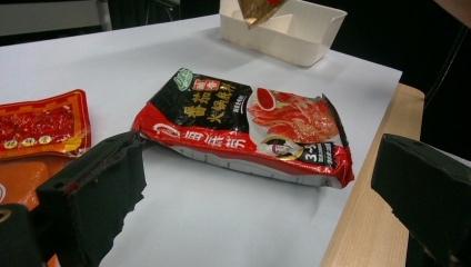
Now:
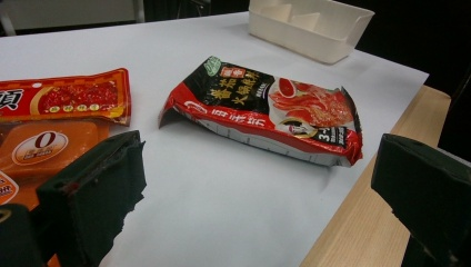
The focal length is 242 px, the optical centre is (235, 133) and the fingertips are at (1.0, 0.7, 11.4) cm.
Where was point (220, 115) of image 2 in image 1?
[195, 138]
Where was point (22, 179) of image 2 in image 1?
out of view
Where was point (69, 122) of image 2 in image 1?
[9, 165]
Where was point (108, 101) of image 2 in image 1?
[62, 131]
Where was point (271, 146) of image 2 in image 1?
[254, 169]
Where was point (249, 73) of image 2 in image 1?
[224, 85]
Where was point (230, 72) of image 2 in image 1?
[203, 85]
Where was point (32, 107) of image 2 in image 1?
out of view
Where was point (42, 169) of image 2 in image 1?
out of view
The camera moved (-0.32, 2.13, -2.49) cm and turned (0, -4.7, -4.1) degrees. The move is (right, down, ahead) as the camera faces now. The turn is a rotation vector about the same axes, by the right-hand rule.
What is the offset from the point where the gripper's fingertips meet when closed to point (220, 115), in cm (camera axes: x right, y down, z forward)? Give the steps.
In image 1: (195, 138)
Lens distortion: small
Without the rotation = (195, 138) rotated by (0, 4.7, 4.1) degrees = (215, 136)
Parallax in y = 136 - 115 = 21 px
Pixels from centre = 136 - 133 = 3 px
Depth = (focal length * move down - pixels from centre * move ahead) / parallax = (242 * 2.13 - 3 * (-2.49)) / 21 = (515.46 - (-7.47)) / 21 = 522.93 / 21 = 24.9 cm
Right of the camera = (x - centre x) * depth / focal length = (220 - 235) * 24.9 / 242 = -1.5 cm
Down from the camera = (y - centre y) * depth / focal length = (115 - 133) * 24.9 / 242 = -1.9 cm
Offset = (right, down, depth) - fingertips = (-1.5, -1.9, 24.9) - (1.0, 0.7, 11.4) = (-2.5, -2.6, 13.5) cm
Between the fingers? no
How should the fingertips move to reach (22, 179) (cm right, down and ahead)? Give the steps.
In image 1: out of view, so can't triangulate
Estimated depth ~ 15.9 cm
Right of the camera = (x - centre x) * depth / focal length = (22 - 235) * 15.9 / 242 = -14.0 cm
Down from the camera = (y - centre y) * depth / focal length = (179 - 133) * 15.9 / 242 = 3.0 cm
Offset = (right, down, depth) - fingertips = (-14.0, 3.0, 15.9) - (1.0, 0.7, 11.4) = (-15.0, 2.3, 4.5) cm
Between the fingers? no
